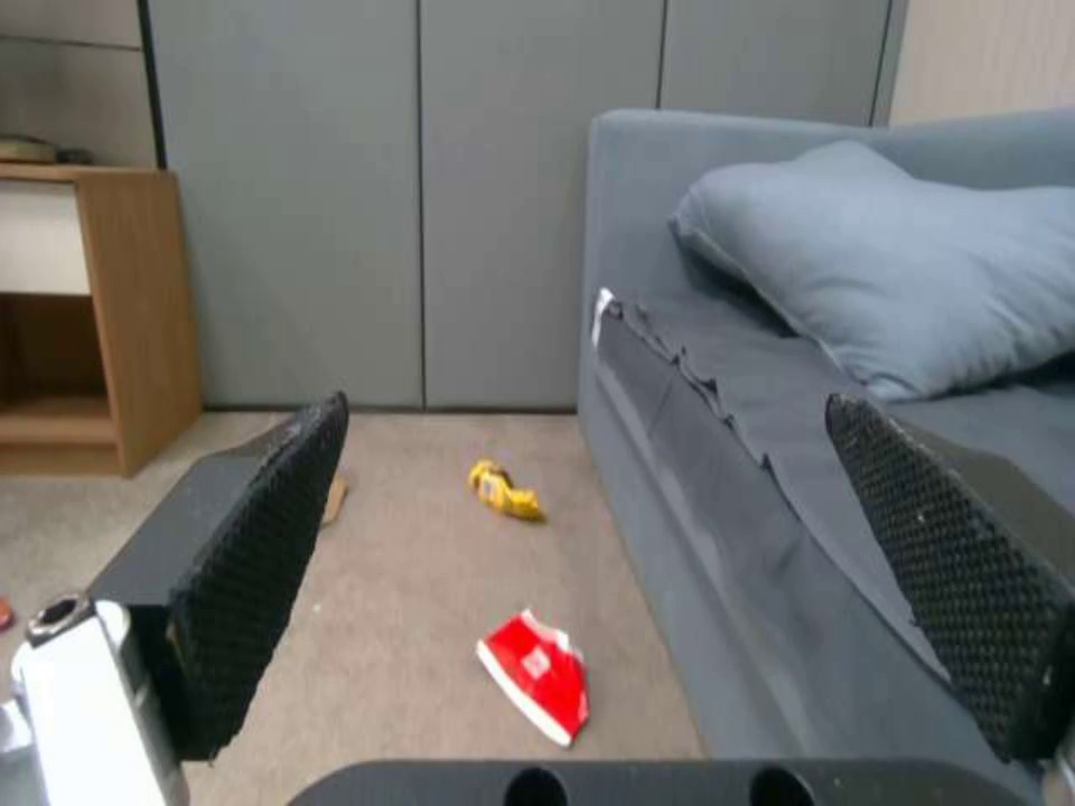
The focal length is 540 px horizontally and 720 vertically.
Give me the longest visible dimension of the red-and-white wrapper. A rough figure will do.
roughly 16cm

